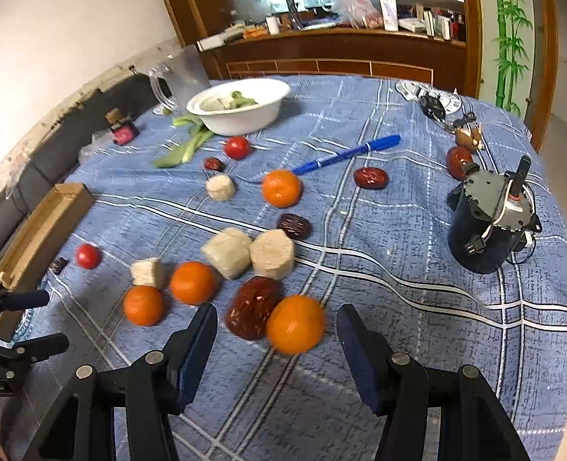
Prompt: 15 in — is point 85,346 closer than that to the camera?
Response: yep

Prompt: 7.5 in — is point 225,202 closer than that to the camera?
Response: nope

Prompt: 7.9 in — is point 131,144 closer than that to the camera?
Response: nope

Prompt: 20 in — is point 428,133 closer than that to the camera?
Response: yep

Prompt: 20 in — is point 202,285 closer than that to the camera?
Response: yep

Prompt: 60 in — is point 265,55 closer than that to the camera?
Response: yep

